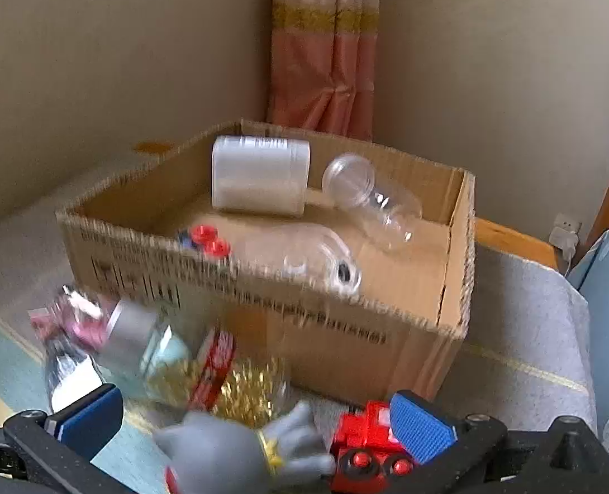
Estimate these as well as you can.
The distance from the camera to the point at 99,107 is 526 mm.
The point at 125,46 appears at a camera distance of 530 mm.
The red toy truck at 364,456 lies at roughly 178 mm from the camera.
